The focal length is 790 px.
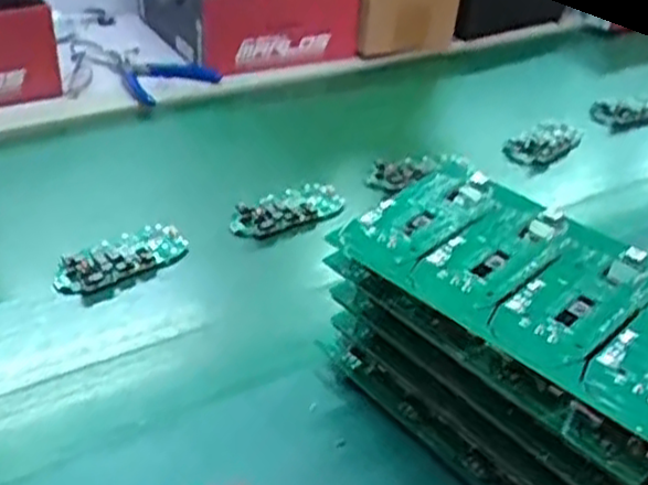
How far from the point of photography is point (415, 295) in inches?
15.31

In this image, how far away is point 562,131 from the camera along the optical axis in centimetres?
74.9

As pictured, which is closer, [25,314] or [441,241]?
[441,241]

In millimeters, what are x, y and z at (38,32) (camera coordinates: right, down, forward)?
(-265, -195, 722)

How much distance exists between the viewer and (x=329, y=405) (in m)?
0.450

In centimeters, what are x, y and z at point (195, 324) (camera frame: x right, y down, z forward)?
(-8.2, 5.3, 50.2)

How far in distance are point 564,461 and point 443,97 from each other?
2.059ft

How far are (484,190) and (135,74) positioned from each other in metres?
0.462

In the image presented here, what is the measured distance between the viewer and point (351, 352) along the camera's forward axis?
469 millimetres

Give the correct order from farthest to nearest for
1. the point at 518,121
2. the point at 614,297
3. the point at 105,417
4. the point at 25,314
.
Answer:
the point at 518,121, the point at 25,314, the point at 105,417, the point at 614,297

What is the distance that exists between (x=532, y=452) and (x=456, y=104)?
0.601 m

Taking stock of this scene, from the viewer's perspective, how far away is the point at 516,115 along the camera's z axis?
81.1cm

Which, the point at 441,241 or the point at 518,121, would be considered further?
the point at 518,121

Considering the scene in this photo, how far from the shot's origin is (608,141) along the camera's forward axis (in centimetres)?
77.4

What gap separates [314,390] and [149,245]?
185 millimetres

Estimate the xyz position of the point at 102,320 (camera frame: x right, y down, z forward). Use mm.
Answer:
(-147, 51, 516)

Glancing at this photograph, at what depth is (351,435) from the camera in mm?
436

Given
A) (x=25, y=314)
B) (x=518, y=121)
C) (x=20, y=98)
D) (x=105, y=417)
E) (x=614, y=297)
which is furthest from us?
(x=518, y=121)

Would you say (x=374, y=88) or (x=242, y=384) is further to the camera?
(x=374, y=88)

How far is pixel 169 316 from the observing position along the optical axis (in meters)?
0.510

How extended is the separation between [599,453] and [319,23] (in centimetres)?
63.3

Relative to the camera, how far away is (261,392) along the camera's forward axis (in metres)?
0.458

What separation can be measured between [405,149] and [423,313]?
540mm
